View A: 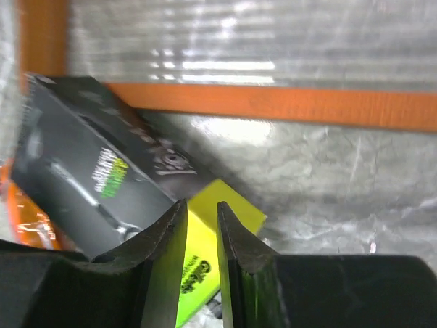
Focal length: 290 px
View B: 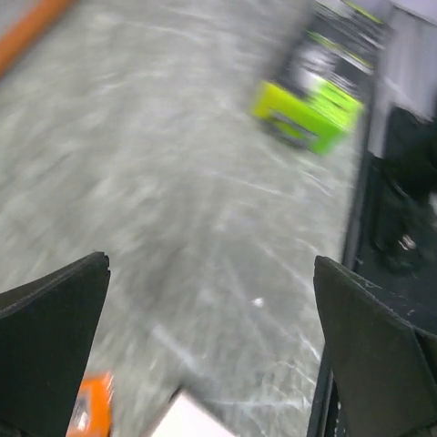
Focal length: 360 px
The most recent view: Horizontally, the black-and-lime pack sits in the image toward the right.
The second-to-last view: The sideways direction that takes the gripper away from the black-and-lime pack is right.
